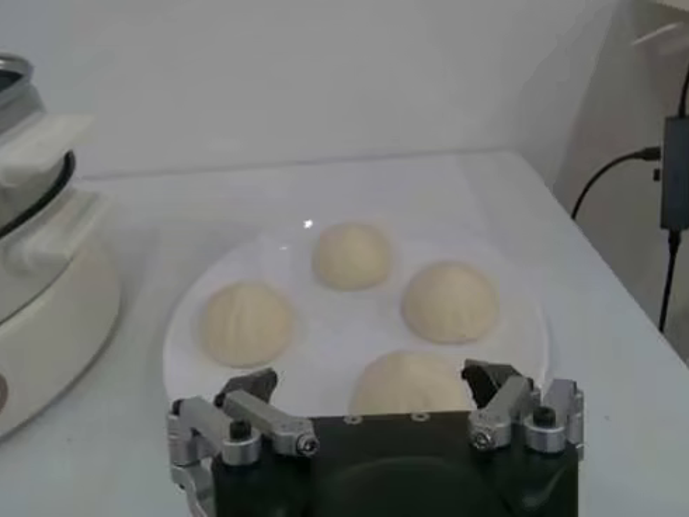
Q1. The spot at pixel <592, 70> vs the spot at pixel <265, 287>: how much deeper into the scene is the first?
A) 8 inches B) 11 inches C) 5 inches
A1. A

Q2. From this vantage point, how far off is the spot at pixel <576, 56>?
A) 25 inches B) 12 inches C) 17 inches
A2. A

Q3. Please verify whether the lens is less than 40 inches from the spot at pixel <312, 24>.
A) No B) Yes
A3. B

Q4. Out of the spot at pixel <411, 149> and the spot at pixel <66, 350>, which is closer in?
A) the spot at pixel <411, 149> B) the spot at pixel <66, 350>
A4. B

